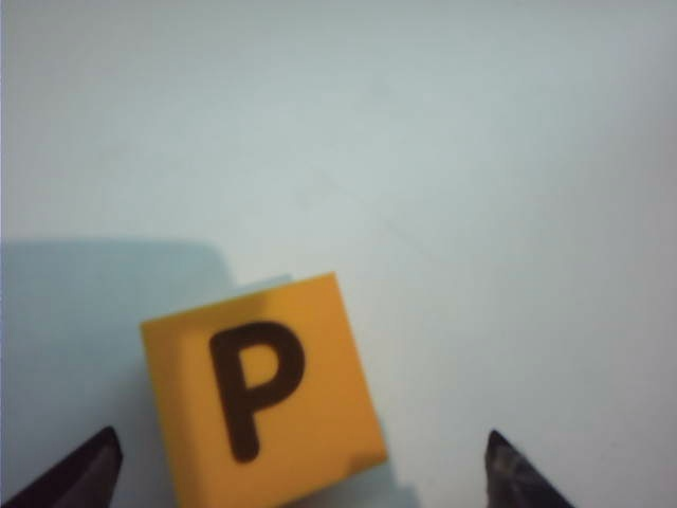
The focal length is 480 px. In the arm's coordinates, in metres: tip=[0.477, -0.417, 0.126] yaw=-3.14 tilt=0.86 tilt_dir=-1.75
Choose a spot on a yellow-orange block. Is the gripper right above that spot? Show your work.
Yellow-orange block: at (266, 393)
Spot straight below the gripper: (289, 443)
Gap right in the image ≈ -0.006 m
Gap up in the image ≈ 0.011 m
Image right, in the arm's axes = (cos(yaw), sin(yaw)) = (cos(-3.14), sin(-3.14)) = (-1.000, -0.002)
Image up, in the arm's axes = (-sin(yaw), cos(yaw)) = (0.002, -1.000)
Move = gap right * image right + gap up * image up = -0.006 * (-1.000, -0.002) + 0.011 * (0.002, -1.000) = (0.006, -0.011) m
Target = tip + move = (0.477, -0.417) + (0.006, -0.011) = (0.483, -0.428) m
Distance to move = sqrt(0.006^2 + (-0.011)^2) = 0.013 m
Lined up (within 0.02 m)? 0.013 < 0.02, so yes
